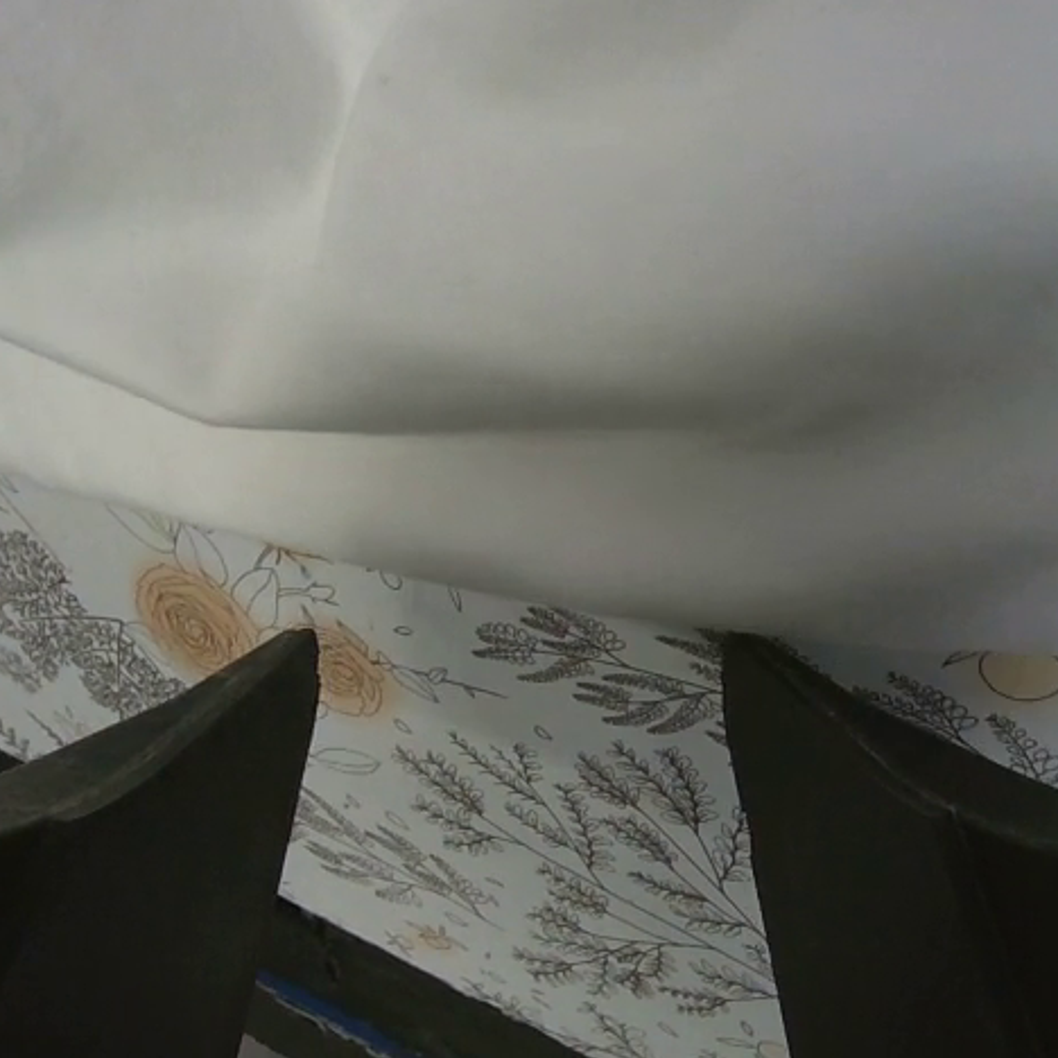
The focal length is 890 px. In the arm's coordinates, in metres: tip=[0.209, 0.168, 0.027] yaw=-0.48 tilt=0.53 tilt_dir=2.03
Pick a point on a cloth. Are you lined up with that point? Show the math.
Cloth: pixel (805, 313)
Spot straight below the gripper: (553, 607)
Gap right in the image ~ 0.036 m
Gap up in the image ~ 0.063 m
Image right, in the arm's axes = (cos(yaw), sin(yaw)) = (cos(-0.48), sin(-0.48)) = (0.887, -0.462)
Image up, in the arm's axes = (-sin(yaw), cos(yaw)) = (0.462, 0.887)
Move = gap right * image right + gap up * image up = 0.036 * (0.887, -0.462) + 0.063 * (0.462, 0.887) = (0.061, 0.039) m
New position = tip + move = (0.209, 0.168) + (0.061, 0.039) = (0.270, 0.207) m
Distance to move = sqrt(0.061**2 + 0.039**2) = 0.072 m
Lined up (within 0.02 m)? 0.072 >= 0.02, so no
